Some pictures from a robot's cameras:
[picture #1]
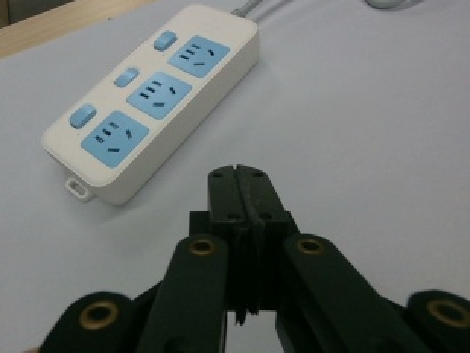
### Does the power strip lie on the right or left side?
left

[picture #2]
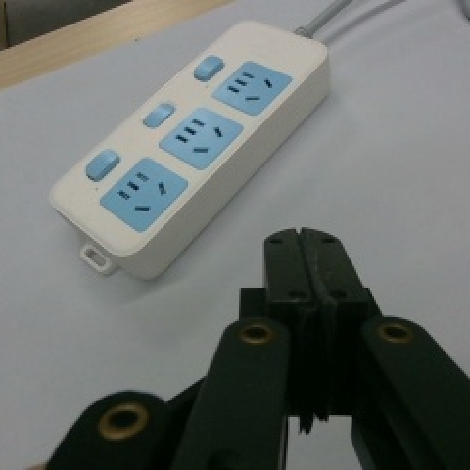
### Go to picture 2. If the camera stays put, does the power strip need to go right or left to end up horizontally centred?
right

